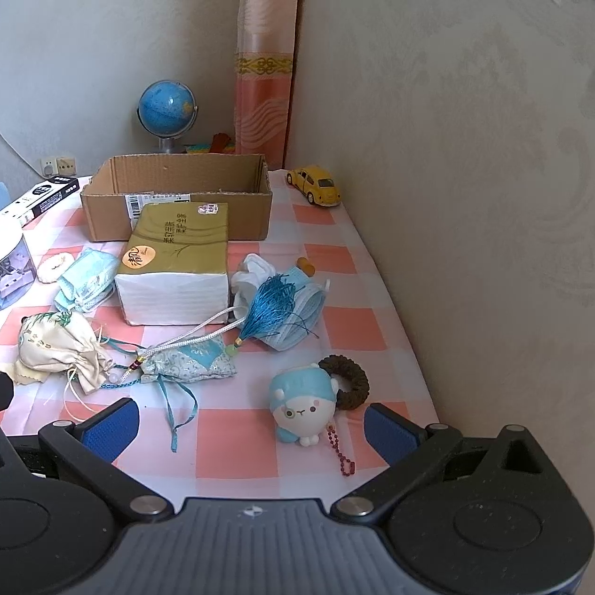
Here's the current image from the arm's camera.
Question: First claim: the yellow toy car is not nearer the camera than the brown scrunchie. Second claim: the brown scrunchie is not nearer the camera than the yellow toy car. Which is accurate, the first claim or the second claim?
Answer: The first claim.

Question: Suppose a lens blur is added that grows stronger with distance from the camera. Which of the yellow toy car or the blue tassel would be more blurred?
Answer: The yellow toy car.

